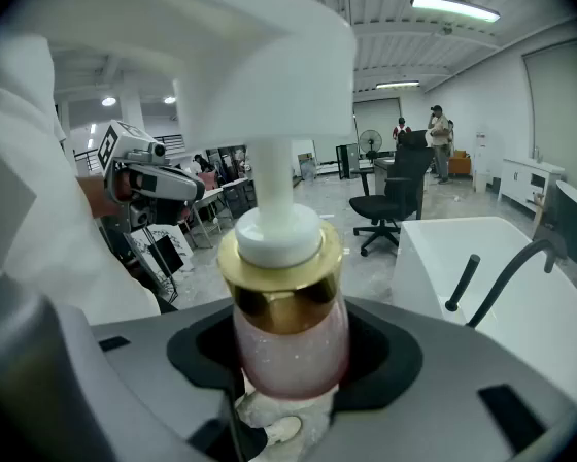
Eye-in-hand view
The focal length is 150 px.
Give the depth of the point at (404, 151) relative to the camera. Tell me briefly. Approximately 4.1 ft.
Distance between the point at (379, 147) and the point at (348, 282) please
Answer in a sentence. It's about 16.3 ft.
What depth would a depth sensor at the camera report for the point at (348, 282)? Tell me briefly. Approximately 3.9 ft.
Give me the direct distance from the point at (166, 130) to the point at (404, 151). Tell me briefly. roughly 30.1 ft
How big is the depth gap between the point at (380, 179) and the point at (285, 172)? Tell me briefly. by 6.0 ft
